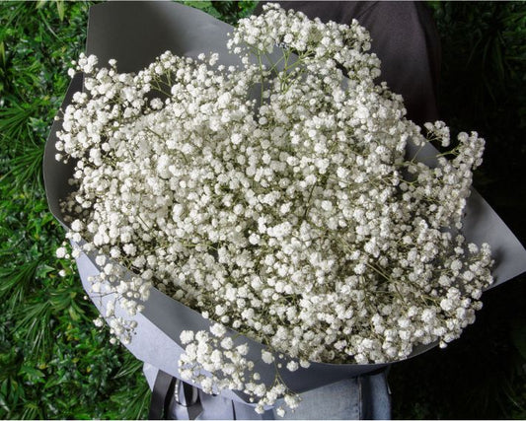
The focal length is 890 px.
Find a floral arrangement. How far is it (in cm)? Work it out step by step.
Location: (272, 202)
Edges: (65, 116), (483, 288)
Size in pixels = √((483 - 65)² + (288 - 116)²) = 452 px
Physical size ≈ 48.0 cm
Distance = focal length × physical size / size in pixels = 890 × 48.0 / 452 = 94.5 cm
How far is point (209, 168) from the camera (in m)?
0.92
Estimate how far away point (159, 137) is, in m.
0.94
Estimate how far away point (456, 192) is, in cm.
95.9
